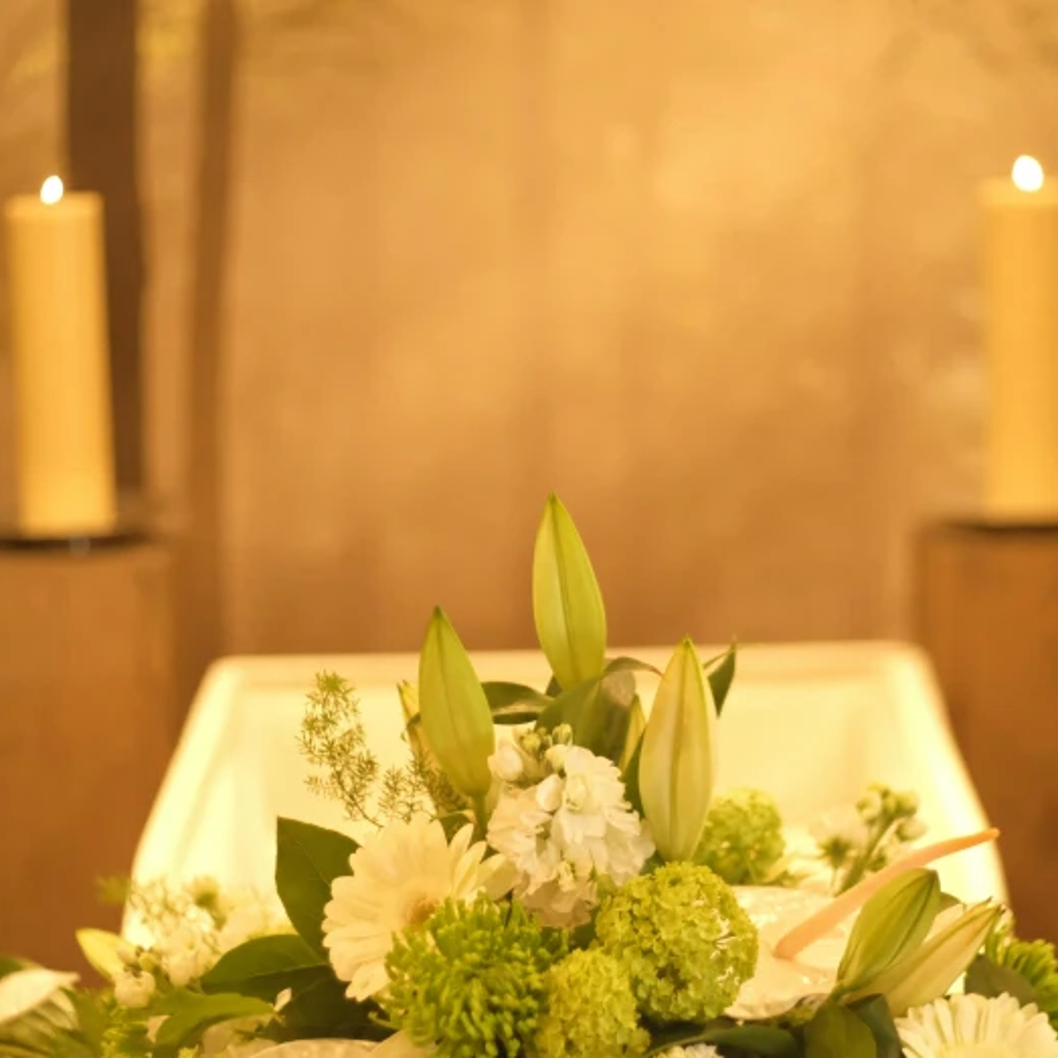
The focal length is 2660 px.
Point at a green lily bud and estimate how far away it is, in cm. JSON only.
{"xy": [678, 757], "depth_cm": 125.6}
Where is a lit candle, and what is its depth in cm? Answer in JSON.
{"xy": [1030, 346], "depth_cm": 276.6}
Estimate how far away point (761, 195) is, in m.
3.300
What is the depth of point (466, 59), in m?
3.274
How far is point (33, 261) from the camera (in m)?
2.777
